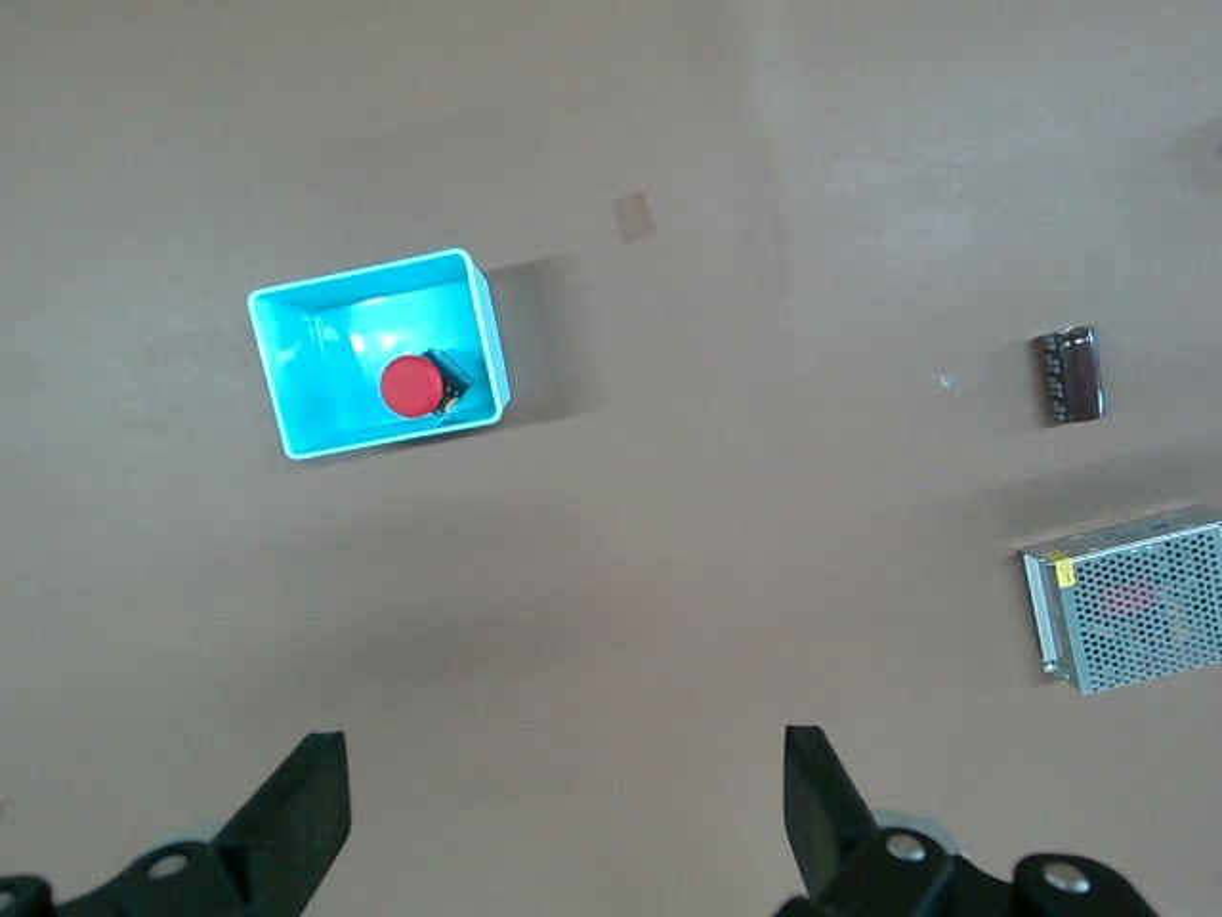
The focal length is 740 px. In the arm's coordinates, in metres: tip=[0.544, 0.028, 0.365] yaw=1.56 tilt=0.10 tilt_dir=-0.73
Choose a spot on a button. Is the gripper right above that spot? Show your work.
Button: pixel (409, 386)
Going straight down, the gripper lands at: (636, 468)
Offset right in the image: about -0.136 m
Offset up in the image: about 0.065 m
Image right, in the arm's axes = (cos(yaw), sin(yaw)) = (cos(1.56), sin(1.56)) = (0.011, 1.000)
Image up, in the arm's axes = (-sin(yaw), cos(yaw)) = (-1.000, 0.011)
Move = offset right * image right + offset up * image up = -0.136 * (0.011, 1.000) + 0.065 * (-1.000, 0.011) = (-0.066, -0.135) m
New position = tip + move = (0.544, 0.028) + (-0.066, -0.135) = (0.478, -0.107) m
Length of the move = sqrt((-0.066)^2 + (-0.135)^2) = 0.150 m
Lined up (within 0.02 m)? 0.150 >= 0.02, so no
